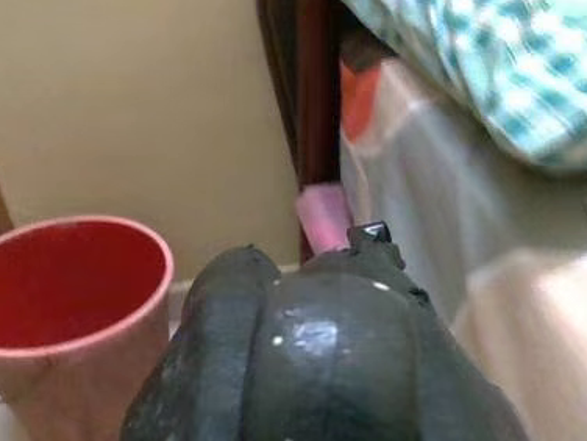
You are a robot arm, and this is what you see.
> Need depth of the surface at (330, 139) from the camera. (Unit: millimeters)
844
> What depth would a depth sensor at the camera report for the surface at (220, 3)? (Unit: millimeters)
848
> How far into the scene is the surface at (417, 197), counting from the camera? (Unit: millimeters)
573
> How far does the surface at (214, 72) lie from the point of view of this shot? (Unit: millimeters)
892
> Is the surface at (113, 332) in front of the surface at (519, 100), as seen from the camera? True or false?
false
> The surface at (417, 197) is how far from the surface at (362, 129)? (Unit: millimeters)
154
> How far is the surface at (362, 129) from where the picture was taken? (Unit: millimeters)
701
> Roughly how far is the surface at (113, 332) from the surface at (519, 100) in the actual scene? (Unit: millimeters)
547
